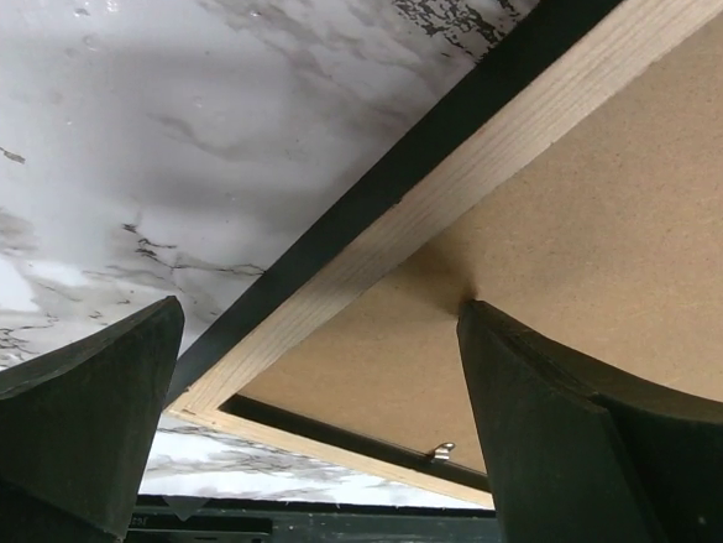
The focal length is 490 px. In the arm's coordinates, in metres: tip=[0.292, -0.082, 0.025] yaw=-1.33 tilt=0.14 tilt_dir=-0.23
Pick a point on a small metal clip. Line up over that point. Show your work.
Small metal clip: pixel (443, 450)
Spot straight below the gripper: (322, 313)
Gap right in the image ≈ 0.055 m
Gap up in the image ≈ -0.112 m
Image right, in the arm's axes = (cos(yaw), sin(yaw)) = (cos(-1.33), sin(-1.33)) = (0.238, -0.971)
Image up, in the arm's axes = (-sin(yaw), cos(yaw)) = (0.971, 0.238)
Move = gap right * image right + gap up * image up = 0.055 * (0.238, -0.971) + (-0.112) * (0.971, 0.238) = (-0.096, -0.080) m
Target = tip + move = (0.292, -0.082) + (-0.096, -0.080) = (0.196, -0.162) m
Length of the move = sqrt((-0.096)^2 + (-0.080)^2) = 0.125 m
Lined up already (within 0.02 m)? 0.125 >= 0.02, so no
